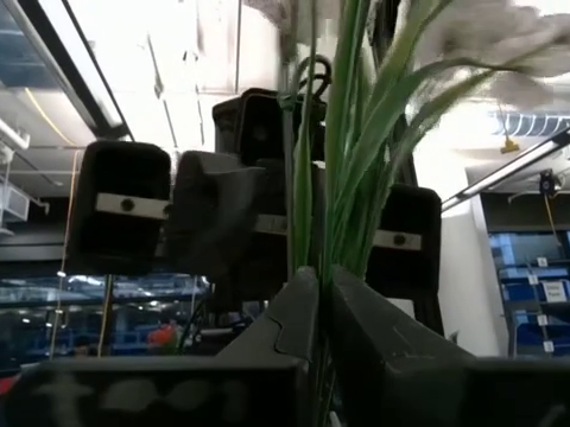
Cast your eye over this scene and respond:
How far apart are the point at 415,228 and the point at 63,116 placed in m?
3.80

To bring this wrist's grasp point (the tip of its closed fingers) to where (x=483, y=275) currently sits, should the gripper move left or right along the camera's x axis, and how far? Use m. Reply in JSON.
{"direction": "right", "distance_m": 2.271}

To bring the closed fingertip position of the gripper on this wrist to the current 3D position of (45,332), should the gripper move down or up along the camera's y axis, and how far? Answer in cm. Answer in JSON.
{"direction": "down", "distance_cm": 126.1}

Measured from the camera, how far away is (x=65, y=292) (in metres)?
4.30

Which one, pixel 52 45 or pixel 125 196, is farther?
pixel 52 45

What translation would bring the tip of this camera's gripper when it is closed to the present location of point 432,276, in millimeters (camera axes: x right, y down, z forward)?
(69, 14, 97)

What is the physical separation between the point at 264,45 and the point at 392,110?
9.524 ft

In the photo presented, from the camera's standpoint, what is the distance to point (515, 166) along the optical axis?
323.1 centimetres

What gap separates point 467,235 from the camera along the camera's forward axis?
4.54 meters

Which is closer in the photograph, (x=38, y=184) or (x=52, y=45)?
(x=52, y=45)

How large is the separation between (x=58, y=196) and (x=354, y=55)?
5.32 metres

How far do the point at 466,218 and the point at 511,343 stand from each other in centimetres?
147.0

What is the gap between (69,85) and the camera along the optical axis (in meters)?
1.77

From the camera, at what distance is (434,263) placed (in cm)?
20.7

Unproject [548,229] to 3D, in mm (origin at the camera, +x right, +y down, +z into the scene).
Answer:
(3462, 212, 4965)

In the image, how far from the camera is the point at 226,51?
277.8 centimetres

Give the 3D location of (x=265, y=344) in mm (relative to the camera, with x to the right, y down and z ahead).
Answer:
(-3, 22, 63)

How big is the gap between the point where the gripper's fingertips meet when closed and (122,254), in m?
0.12

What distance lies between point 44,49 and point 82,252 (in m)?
1.77

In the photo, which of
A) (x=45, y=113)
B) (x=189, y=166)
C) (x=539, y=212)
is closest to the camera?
(x=189, y=166)

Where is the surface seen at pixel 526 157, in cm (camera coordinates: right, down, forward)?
(198.0, -46.1, 310.0)

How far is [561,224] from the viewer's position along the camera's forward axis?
5.01m

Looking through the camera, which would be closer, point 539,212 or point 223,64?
point 223,64

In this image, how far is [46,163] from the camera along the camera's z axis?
13.028 ft

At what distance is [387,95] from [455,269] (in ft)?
15.54

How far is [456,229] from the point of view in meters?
4.60

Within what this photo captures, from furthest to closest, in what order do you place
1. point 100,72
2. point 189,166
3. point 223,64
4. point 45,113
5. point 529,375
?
1. point 45,113
2. point 223,64
3. point 100,72
4. point 189,166
5. point 529,375
